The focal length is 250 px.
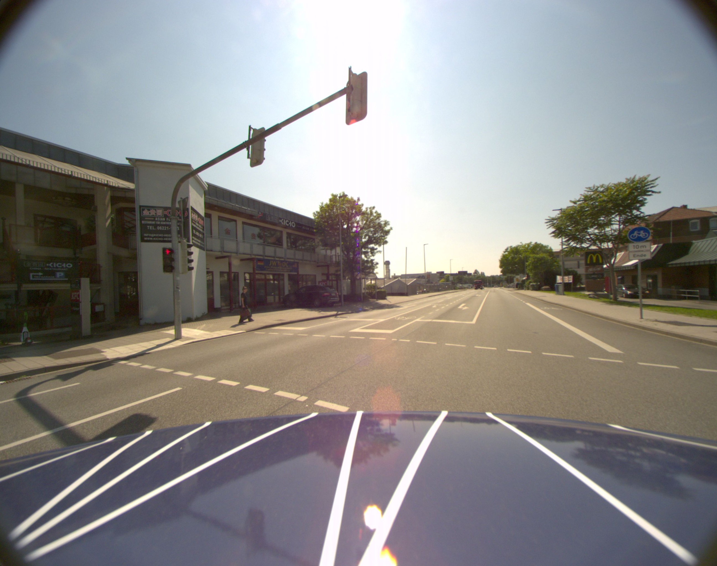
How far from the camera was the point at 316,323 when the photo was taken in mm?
12820

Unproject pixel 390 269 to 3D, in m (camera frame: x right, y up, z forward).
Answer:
(7.65, 4.10, 63.19)

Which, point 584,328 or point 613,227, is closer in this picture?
point 584,328

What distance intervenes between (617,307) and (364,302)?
1800cm

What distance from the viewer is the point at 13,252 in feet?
35.7

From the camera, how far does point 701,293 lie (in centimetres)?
2259

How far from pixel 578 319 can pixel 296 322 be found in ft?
41.3

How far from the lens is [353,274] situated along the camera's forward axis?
26.6 metres

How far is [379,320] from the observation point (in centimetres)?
1196

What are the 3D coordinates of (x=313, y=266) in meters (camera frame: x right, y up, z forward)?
(-4.97, 2.13, 27.02)

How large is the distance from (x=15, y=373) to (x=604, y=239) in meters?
28.4

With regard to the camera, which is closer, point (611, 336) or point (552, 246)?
point (611, 336)

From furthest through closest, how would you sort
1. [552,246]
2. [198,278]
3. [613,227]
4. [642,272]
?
1. [552,246]
2. [642,272]
3. [613,227]
4. [198,278]

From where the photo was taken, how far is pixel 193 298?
12.7 meters

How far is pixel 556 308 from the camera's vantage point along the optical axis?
1572 cm

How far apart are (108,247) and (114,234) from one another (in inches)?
55.2

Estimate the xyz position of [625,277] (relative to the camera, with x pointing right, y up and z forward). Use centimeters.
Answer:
(3341, 110, 3170)

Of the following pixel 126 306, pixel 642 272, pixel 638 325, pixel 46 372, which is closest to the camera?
pixel 46 372

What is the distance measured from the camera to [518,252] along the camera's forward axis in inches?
2429

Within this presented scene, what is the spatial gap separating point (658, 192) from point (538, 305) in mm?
9879

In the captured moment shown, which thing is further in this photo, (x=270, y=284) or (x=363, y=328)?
(x=270, y=284)

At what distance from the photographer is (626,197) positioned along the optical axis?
1621cm

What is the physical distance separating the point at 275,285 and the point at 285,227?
532 centimetres
